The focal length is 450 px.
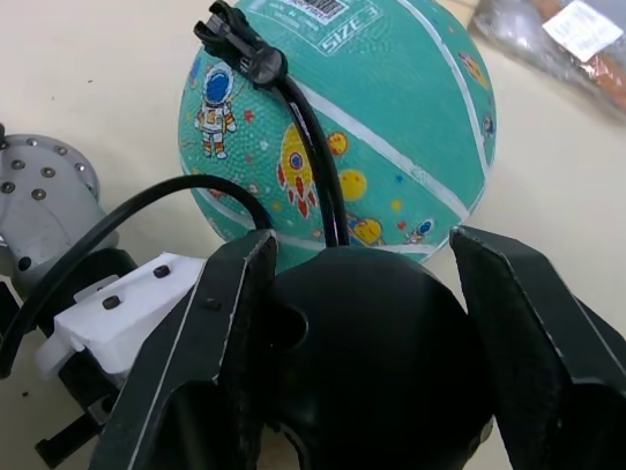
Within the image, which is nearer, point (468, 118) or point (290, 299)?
point (290, 299)

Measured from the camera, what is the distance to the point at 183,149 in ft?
0.72

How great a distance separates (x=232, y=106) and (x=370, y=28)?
6.7 centimetres

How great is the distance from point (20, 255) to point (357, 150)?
14.2cm

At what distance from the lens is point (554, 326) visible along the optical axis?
6.1cm

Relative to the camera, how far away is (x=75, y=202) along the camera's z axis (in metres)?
0.20

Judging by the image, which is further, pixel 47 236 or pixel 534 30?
pixel 534 30

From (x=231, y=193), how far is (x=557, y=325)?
0.15m

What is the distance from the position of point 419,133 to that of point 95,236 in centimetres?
13.3

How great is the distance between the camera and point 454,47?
0.654 feet

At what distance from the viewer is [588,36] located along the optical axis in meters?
0.46

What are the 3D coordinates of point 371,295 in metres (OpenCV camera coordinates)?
(0.010, 0.011, 0.081)

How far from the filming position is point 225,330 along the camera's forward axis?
0.207 feet

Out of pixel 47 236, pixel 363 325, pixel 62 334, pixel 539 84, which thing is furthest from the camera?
pixel 539 84

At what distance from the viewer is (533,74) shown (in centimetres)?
49.2

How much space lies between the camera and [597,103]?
1.575 feet

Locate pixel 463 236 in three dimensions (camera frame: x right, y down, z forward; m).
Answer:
(0.030, 0.000, 0.089)

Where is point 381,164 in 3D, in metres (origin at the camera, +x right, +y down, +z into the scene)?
(0.028, -0.029, 0.187)

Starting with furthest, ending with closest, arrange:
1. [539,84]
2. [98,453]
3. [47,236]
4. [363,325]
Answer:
[539,84] → [47,236] → [363,325] → [98,453]

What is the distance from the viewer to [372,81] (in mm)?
182

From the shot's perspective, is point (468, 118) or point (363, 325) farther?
point (468, 118)

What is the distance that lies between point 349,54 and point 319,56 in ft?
0.04

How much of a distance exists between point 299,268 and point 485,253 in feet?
0.11
